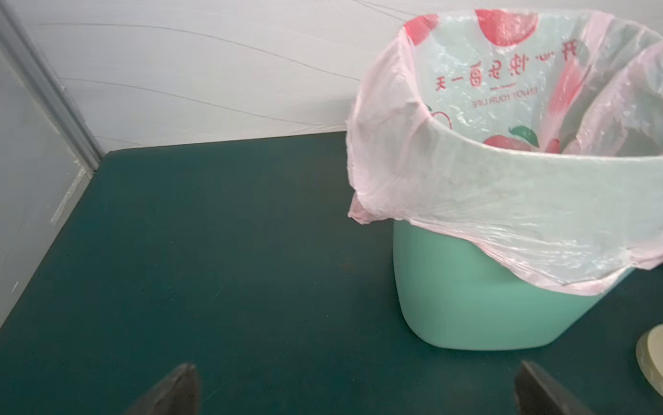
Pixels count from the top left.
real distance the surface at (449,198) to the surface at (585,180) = 6.7 centimetres
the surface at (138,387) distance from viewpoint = 34.6 centimetres
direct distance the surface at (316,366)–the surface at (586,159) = 30.0 centimetres
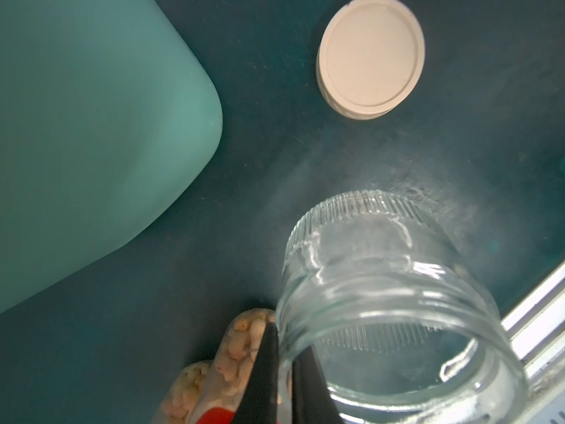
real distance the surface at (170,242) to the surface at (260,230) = 8.5 centimetres
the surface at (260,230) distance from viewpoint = 21.8 centimetres
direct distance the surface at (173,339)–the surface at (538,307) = 34.3 centimetres
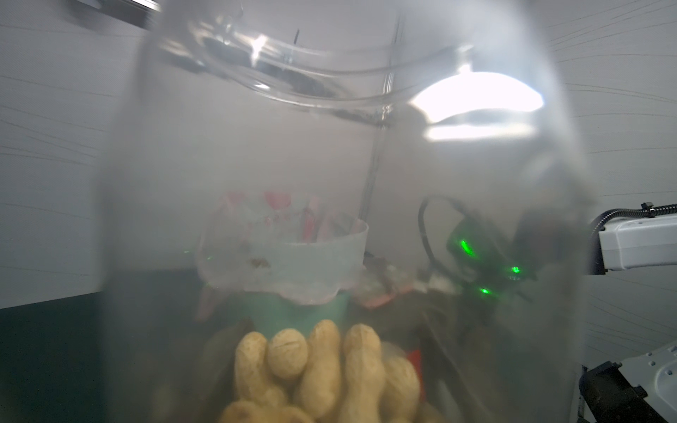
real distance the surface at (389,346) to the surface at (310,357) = 13.1 centimetres
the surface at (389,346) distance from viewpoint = 18.6 centimetres
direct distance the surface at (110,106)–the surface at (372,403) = 60.8 centimetres
